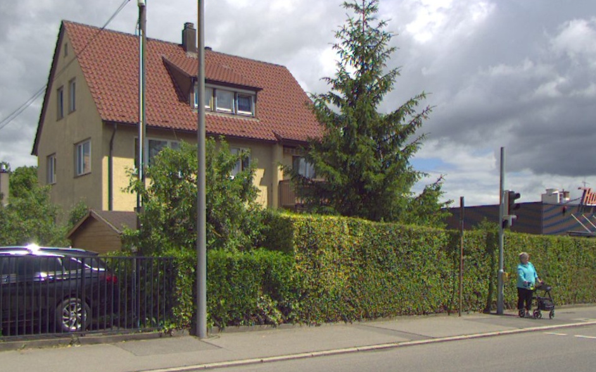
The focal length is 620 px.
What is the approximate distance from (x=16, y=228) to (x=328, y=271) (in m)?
12.0

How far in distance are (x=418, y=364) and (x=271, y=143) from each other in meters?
20.4

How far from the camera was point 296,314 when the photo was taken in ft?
41.5

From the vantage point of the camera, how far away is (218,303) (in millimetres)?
11424

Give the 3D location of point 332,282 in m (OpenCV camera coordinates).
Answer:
(0.71, 1.97, 13.23)

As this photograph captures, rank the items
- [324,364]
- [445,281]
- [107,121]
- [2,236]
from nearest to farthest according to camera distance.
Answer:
[324,364] → [445,281] → [2,236] → [107,121]

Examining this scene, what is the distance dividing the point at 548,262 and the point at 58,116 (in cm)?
2083

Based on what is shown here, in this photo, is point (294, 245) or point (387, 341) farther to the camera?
point (294, 245)

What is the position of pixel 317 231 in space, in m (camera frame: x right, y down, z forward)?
(0.39, 0.89, 12.92)

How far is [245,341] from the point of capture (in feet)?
33.4

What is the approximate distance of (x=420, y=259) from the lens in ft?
50.0

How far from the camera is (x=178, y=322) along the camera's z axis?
35.8 ft

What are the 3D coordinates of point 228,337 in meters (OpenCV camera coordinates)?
(-1.19, 2.51, 10.54)

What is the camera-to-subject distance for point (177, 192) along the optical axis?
13.4m

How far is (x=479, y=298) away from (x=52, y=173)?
66.1 feet

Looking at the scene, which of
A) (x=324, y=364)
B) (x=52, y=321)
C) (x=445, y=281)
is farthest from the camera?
(x=445, y=281)

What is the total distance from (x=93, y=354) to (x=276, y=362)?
2.68 m

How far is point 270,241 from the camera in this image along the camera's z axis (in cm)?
1298

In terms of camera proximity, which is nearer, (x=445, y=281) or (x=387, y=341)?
(x=387, y=341)

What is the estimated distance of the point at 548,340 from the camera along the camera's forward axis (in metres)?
11.5

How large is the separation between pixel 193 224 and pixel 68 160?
17.4m

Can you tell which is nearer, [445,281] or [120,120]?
[445,281]

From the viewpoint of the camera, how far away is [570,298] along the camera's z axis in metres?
19.7
